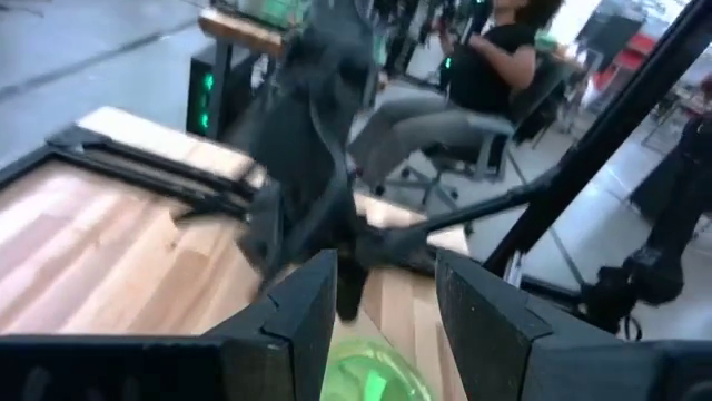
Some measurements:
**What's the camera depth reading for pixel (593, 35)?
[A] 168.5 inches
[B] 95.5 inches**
A

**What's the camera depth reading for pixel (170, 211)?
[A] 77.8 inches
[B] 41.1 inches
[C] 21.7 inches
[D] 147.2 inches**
C

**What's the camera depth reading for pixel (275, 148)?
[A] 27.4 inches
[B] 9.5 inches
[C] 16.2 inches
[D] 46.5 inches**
B

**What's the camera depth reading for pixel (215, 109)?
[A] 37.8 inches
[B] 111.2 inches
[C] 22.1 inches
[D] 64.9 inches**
D

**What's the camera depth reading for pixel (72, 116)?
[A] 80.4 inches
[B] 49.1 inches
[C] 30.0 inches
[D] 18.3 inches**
A

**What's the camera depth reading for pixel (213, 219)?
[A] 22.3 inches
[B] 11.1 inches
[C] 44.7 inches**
A

